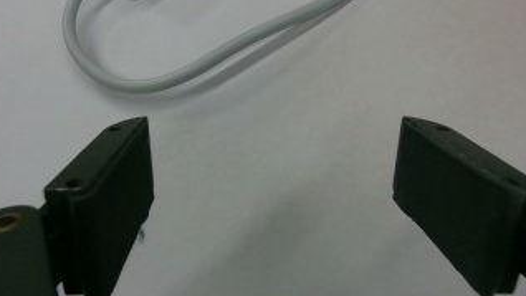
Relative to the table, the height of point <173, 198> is 0.0 cm.
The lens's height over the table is 15.2 cm.
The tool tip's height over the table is 4.8 cm.
